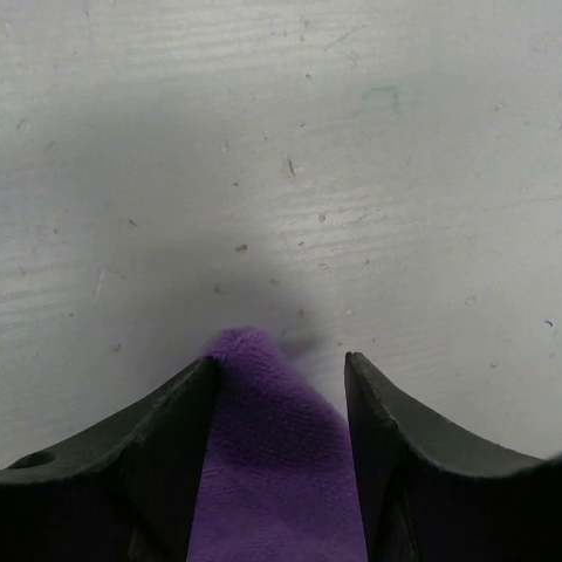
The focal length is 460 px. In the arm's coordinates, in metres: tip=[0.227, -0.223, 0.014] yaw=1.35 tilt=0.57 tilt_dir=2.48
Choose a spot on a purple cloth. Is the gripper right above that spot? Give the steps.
Purple cloth: at (276, 498)
Spot straight below the gripper: (273, 350)
Error right in the image ≈ -0.001 m
Error up in the image ≈ -0.054 m
Image right, in the arm's axes = (cos(yaw), sin(yaw)) = (cos(1.35), sin(1.35)) = (0.219, 0.976)
Image up, in the arm's axes = (-sin(yaw), cos(yaw)) = (-0.976, 0.219)
Move = error right * image right + error up * image up = -0.001 * (0.219, 0.976) + (-0.054) * (-0.976, 0.219) = (0.052, -0.013) m
Goal = tip + move = (0.227, -0.223) + (0.052, -0.013) = (0.279, -0.236) m
Length of the move = sqrt(0.052^2 + (-0.013)^2) = 0.054 m
Lined up (within 0.02 m)? 0.054 >= 0.02, so no
